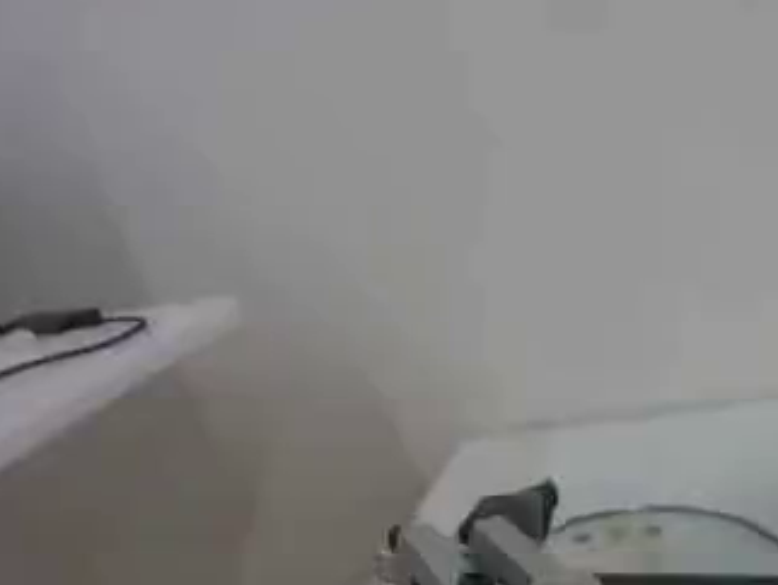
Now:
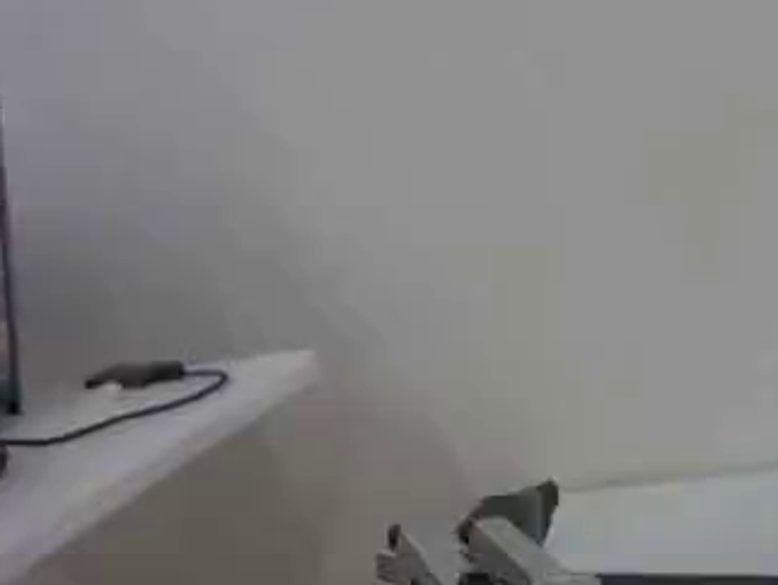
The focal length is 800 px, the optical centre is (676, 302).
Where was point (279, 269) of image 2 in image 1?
[197, 215]
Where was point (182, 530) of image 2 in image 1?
[106, 479]
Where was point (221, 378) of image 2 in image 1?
[140, 323]
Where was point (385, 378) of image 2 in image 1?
[311, 324]
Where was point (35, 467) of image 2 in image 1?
out of view
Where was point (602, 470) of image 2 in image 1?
[526, 411]
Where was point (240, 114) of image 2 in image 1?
[150, 56]
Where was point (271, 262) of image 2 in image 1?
[190, 208]
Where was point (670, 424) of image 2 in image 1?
[594, 366]
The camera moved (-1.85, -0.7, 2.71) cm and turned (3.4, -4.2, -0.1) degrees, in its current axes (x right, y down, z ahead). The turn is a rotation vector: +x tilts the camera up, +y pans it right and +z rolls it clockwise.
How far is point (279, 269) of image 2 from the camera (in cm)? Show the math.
Match in image 1: (197, 215)
Lens distortion: small
With the camera's turn undone = (197, 215) rotated by (-3.4, 4.2, 0.1) degrees = (276, 265)
Parallax in y = 265 − 269 = -4 px, too small to triangulate
Depth ≈ 80.0 cm
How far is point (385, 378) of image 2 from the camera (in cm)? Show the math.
Match in image 1: (311, 324)
Lens distortion: small
With the camera's turn undone = (311, 324) rotated by (-3.4, 4.2, 0.1) degrees = (379, 370)
Parallax in y = 370 − 378 = -8 px, too small to triangulate
Depth ≈ 81.8 cm
